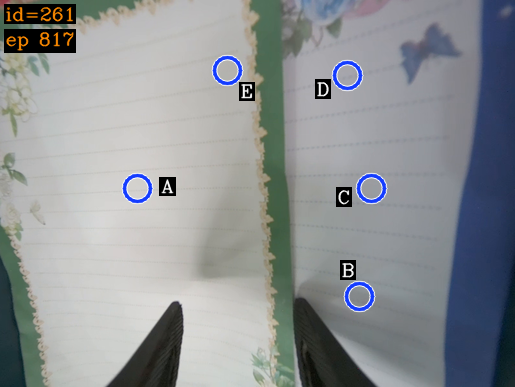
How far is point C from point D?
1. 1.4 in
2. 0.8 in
1
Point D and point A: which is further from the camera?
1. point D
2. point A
2
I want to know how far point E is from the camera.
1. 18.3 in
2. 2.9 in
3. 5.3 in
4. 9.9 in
2
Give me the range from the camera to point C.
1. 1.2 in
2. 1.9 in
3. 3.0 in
3
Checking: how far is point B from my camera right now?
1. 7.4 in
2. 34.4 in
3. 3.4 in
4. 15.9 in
3
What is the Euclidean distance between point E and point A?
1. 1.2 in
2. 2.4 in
2
